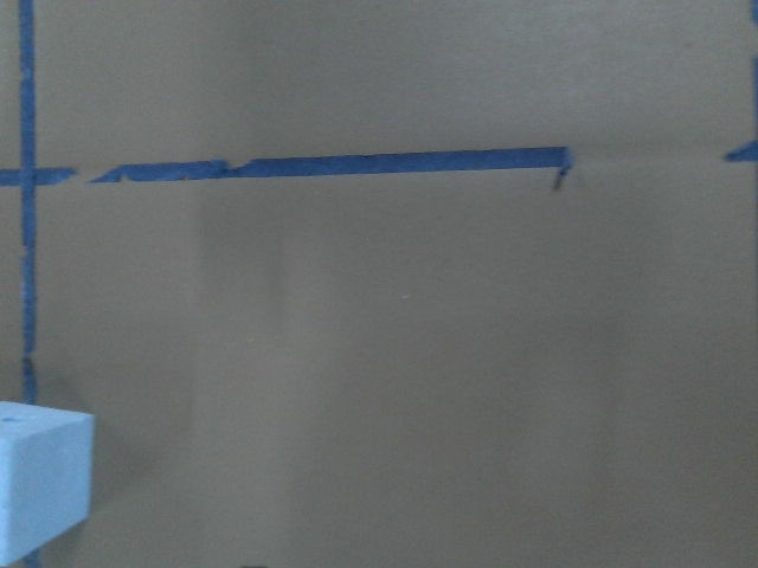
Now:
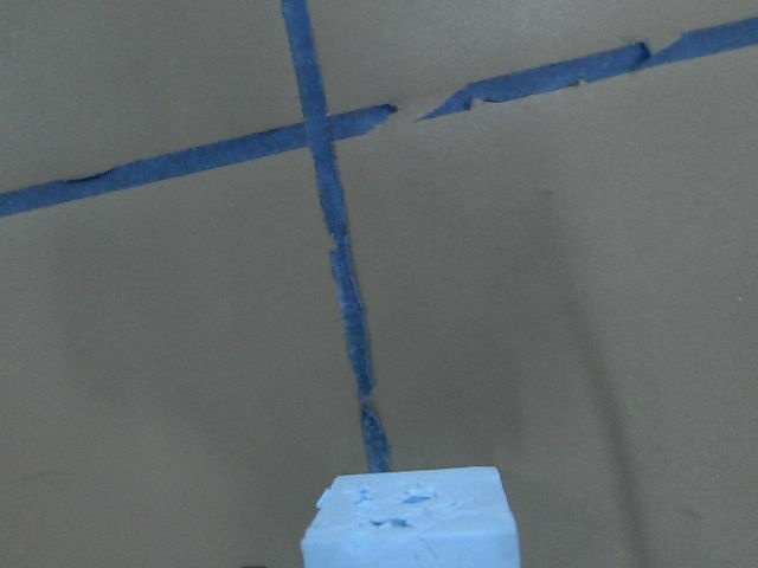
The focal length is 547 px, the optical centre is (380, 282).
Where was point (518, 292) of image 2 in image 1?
[125, 307]
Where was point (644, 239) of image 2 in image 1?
[204, 288]
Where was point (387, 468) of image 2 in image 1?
[33, 402]
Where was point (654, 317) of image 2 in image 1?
[200, 339]
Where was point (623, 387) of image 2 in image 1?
[175, 380]
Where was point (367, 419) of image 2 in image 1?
[26, 369]
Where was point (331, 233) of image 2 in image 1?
[24, 245]
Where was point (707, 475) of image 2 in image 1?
[212, 444]
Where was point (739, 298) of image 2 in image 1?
[251, 338]
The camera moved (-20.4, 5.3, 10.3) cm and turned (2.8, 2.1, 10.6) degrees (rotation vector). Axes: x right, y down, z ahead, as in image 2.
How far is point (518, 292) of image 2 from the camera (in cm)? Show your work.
Same point in image 1: (125, 307)
Lens distortion: small
With the camera's turn undone = (125, 307) rotated by (-2.8, -2.1, -10.6) degrees = (110, 384)
Shift in x = 110 − 518 = -408 px
Pixels from centre = 110 − 380 = -270 px
Depth = (focal length × move right − pixels from centre × move ahead) ÷ shift = (547 × (-20.4) − (-270) × 10.3) ÷ (-408) = (-11158.8 − (-2781)) ÷ (-408) = -8377.8 ÷ (-408) = 20.5 cm
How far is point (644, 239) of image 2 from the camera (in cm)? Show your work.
Same point in image 1: (204, 288)
Lens distortion: small
With the camera's turn undone = (204, 288) rotated by (-2.8, -2.1, -10.6) degrees = (188, 350)
Shift in x = 188 − 644 = -456 px
Pixels from centre = 188 − 380 = -192 px
Depth = (focal length × move right − pixels from centre × move ahead) ÷ shift = (547 × (-20.4) − (-192) × 10.3) ÷ (-456) = (-11158.8 − (-1977.6)) ÷ (-456) = -9181.2 ÷ (-456) = 20.1 cm
